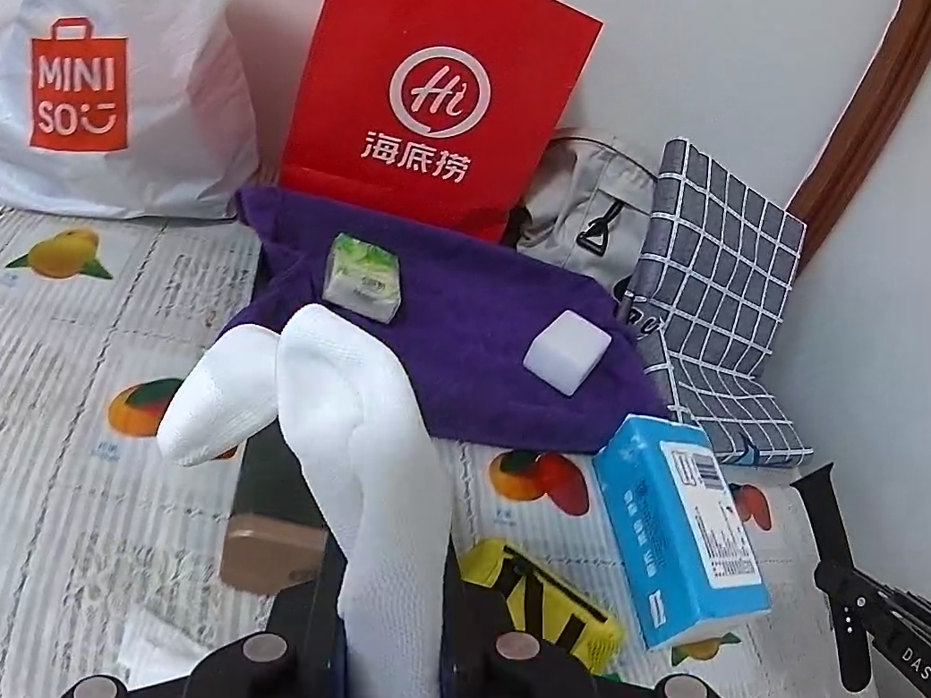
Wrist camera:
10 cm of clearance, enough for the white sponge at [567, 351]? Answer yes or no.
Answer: yes
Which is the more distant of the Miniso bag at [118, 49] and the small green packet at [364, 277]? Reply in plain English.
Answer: Given the Miniso bag at [118, 49] and the small green packet at [364, 277], the farther one from the lens is the small green packet.
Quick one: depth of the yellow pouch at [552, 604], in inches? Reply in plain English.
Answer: The yellow pouch at [552, 604] lies at roughly 11.1 in from the camera.
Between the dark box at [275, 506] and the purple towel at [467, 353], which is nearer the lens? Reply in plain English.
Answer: Checking the purple towel at [467, 353] against the dark box at [275, 506], the one with less depth is the dark box.
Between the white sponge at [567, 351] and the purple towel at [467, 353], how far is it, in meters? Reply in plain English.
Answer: Straight-line distance, the purple towel at [467, 353] to the white sponge at [567, 351]: 0.083 m.
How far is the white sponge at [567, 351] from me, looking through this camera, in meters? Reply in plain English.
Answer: From where the picture was taken, the white sponge at [567, 351] is about 0.427 m away.
